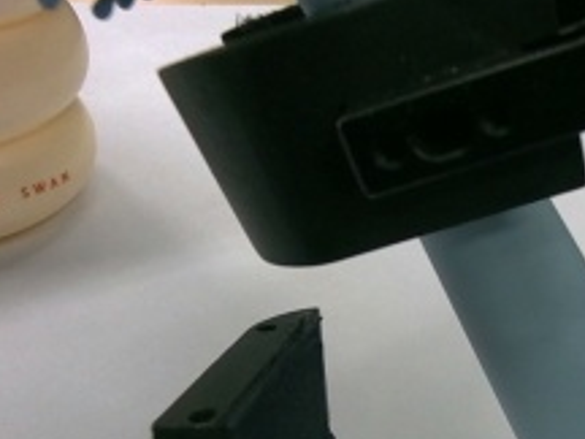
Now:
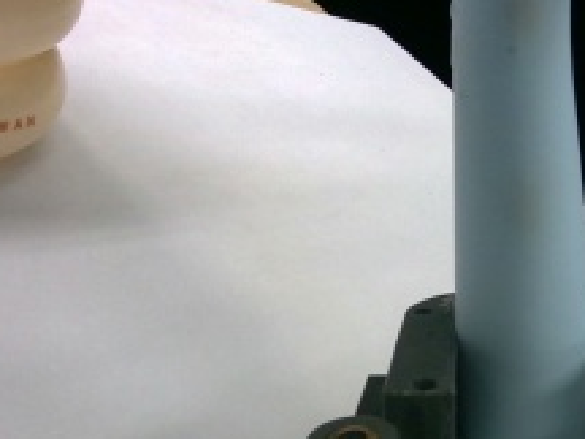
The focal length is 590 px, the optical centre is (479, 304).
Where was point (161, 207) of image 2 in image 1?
[199, 233]
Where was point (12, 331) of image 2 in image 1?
[71, 374]
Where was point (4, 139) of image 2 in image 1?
[44, 199]
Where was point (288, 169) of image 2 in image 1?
hidden
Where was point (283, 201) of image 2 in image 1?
hidden
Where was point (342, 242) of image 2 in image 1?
hidden
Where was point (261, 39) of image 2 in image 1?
hidden
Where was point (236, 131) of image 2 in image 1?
hidden
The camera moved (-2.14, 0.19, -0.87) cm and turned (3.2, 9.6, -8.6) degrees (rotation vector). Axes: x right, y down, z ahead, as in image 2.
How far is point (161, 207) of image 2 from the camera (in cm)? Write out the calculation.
Match in image 1: (199, 233)
Lens distortion: small
With the camera's turn undone = (199, 233) rotated by (-3.2, -9.6, 8.6) degrees = (82, 208)
Disparity in x = 82 - 161 = -79 px
Pixels from centre = 82 - 479 = -397 px
Depth = (focal length × move right - pixels from centre × move ahead) / disparity = (590 × (-2.14) - (-397) × (-0.87)) / (-79) = (-1262.6 - 345.39) / (-79) = -1607.99 / (-79) = 20.4 cm
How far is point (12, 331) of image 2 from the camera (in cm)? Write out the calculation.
Match in image 1: (71, 374)
Lens distortion: small
With the camera's turn undone = (71, 374) rotated by (-3.2, -9.6, 8.6) degrees = (-109, 341)
Disparity in x = -109 - 12 = -121 px
Pixels from centre = -109 - 479 = -588 px
Depth = (focal length × move right - pixels from centre × move ahead) / disparity = (590 × (-2.14) - (-588) × (-0.87)) / (-121) = (-1262.6 - 511.56) / (-121) = -1774.16 / (-121) = 14.7 cm
